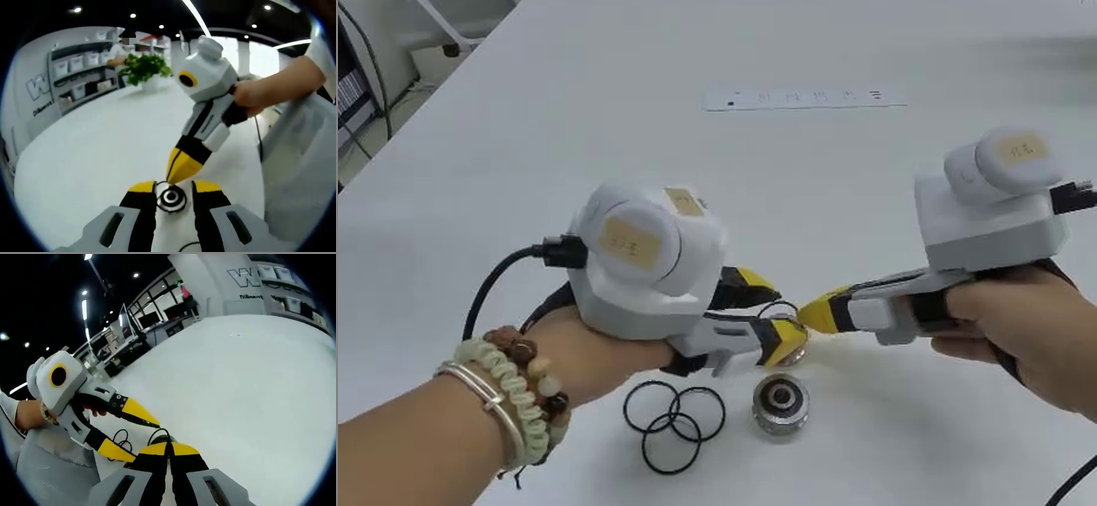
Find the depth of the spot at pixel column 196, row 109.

Approx. 17.7 cm.

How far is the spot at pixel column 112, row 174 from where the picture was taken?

Approx. 18.4 cm.

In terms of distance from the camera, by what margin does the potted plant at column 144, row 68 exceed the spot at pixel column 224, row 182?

Approx. 47.1 cm.

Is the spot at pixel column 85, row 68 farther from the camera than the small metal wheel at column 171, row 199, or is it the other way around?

The spot at pixel column 85, row 68.

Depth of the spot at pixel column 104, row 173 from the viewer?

Approx. 18.6 cm.

